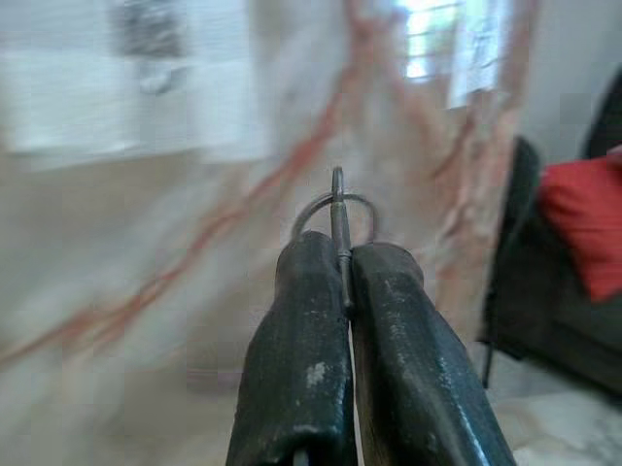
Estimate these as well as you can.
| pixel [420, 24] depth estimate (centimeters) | 24.5 |
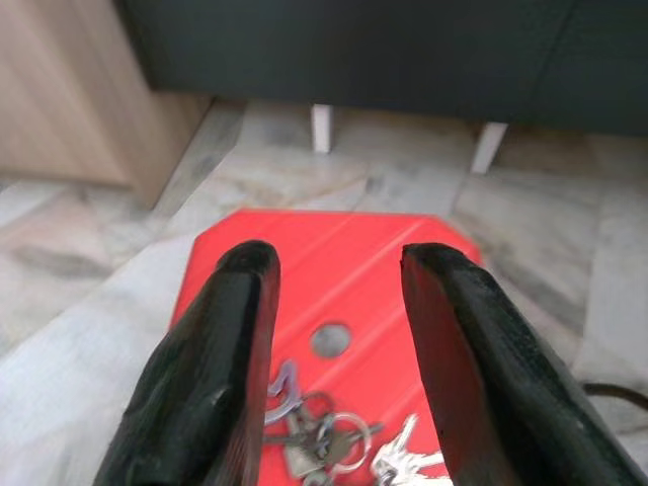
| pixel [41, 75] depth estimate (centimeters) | 68.5 |
